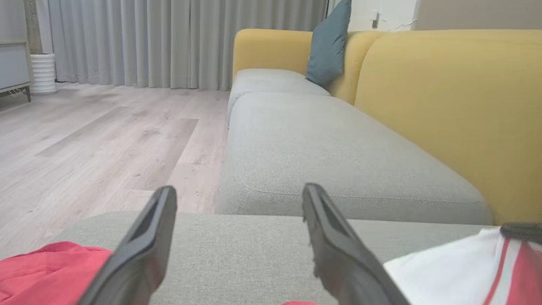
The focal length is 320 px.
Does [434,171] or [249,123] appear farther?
[249,123]

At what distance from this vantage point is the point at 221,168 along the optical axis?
5.262ft

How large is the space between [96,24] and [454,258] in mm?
4101

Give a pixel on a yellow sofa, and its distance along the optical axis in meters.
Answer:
[508,100], 0.753 meters

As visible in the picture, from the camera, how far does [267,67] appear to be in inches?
112.49

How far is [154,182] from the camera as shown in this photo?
1375 mm

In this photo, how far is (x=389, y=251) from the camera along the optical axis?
41.4cm

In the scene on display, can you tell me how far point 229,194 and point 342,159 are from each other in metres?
0.273

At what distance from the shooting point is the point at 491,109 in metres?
0.794

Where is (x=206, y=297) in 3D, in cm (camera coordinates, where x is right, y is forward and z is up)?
(-6.4, 30.8, -14.3)

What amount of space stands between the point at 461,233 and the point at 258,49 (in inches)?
101.71

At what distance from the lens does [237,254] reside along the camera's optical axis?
1.248 feet

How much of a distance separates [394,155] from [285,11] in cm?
322.0

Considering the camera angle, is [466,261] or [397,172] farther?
[397,172]

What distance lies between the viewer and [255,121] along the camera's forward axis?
1.074 metres

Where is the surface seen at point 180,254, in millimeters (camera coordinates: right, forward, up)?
(-107, 373, -122)

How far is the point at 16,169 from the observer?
1.367 meters

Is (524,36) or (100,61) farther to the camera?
(100,61)
